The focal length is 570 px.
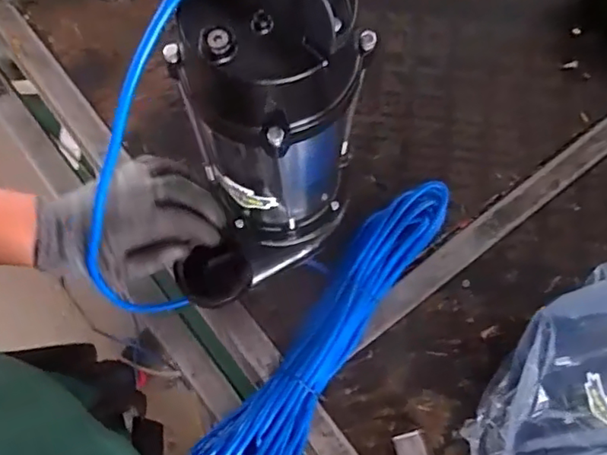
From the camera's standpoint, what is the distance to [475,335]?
0.641 meters

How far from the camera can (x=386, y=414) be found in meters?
0.607

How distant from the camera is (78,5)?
0.774 metres

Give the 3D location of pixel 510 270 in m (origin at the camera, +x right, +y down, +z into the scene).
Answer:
(0.237, 0.051, 0.661)

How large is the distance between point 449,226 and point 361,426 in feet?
0.826

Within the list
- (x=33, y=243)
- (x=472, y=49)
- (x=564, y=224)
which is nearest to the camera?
(x=33, y=243)

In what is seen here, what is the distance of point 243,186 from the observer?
0.493 metres

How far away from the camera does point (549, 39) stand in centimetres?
75.9

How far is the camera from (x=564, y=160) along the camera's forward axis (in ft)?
2.313

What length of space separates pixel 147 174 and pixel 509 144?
1.458 ft

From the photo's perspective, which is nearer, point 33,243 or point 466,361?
point 33,243

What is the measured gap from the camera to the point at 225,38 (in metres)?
0.351

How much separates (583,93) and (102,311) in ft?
3.719

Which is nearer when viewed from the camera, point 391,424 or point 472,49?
point 391,424

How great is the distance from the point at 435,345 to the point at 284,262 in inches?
7.90

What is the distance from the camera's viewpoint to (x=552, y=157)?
70.6cm

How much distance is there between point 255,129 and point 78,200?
21.3 cm

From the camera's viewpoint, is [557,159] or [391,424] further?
[557,159]

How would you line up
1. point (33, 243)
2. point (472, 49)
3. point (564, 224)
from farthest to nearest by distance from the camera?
point (472, 49), point (564, 224), point (33, 243)

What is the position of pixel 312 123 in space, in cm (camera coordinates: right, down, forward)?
(0.6, -6.8, 39.5)

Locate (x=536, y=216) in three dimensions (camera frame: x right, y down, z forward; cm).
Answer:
(27.3, -1.0, 68.2)

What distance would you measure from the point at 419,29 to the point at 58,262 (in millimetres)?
528

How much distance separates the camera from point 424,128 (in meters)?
0.719
